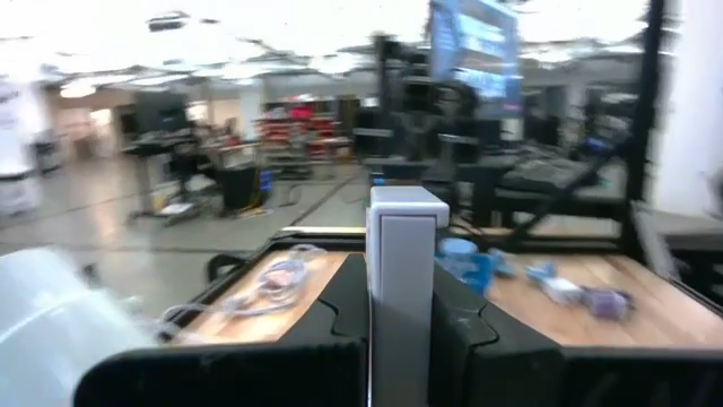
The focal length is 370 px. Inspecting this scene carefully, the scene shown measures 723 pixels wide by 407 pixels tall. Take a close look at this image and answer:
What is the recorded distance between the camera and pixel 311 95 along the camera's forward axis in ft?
16.936

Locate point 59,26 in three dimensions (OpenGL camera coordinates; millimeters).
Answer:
(-3603, 2126, -4273)

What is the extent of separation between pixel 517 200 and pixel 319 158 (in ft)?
14.959

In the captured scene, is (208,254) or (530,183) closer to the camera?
(530,183)

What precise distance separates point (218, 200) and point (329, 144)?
1.773 meters

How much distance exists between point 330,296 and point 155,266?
334.2cm

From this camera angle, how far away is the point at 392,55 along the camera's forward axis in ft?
3.874

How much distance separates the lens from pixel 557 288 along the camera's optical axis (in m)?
0.534

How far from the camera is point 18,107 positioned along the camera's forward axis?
13.918 feet

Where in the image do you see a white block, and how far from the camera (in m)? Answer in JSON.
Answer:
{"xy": [403, 282], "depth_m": 0.078}

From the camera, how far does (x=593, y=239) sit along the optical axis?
29.49 inches

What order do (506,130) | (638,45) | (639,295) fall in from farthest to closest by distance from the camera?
(506,130), (638,45), (639,295)

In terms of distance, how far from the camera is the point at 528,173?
107.2 centimetres

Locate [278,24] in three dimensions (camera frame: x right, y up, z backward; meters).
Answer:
(-1.134, 2.399, -4.781)

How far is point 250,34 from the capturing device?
4735mm

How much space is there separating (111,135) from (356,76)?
133.71 inches

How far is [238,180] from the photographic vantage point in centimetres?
422.8

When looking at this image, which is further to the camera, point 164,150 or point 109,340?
point 164,150
